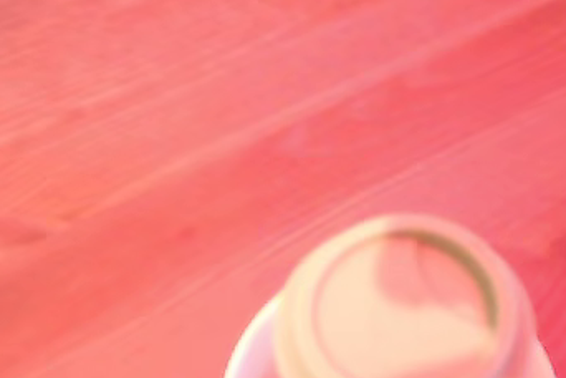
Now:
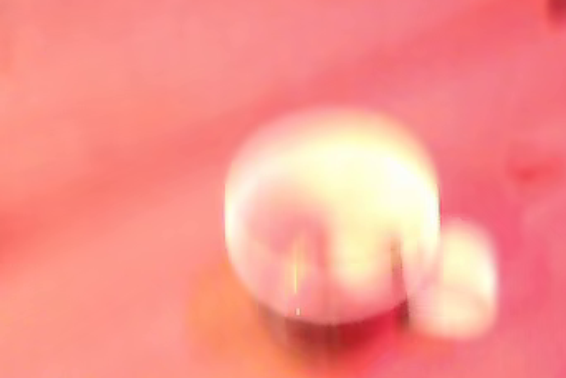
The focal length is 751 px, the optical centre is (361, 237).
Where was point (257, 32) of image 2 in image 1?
[225, 56]
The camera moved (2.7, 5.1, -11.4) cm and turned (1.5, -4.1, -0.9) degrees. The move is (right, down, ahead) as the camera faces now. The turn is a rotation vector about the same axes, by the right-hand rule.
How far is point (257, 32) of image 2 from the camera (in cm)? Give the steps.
In image 1: (225, 56)
Lens distortion: small
Without the rotation = (225, 56) rotated by (-1.5, 4.1, 0.9) degrees = (283, 77)
Disparity in y = 77 - 32 = 45 px
Pixels from centre = 77 - 237 = -160 px
Depth = (focal length · move down - pixels from centre · move ahead) / disparity = (751 · 5.1 - (-160) · (-11.4)) / 45 = (3830.1 - 1824) / 45 = 2006.1 / 45 = 44.6 cm
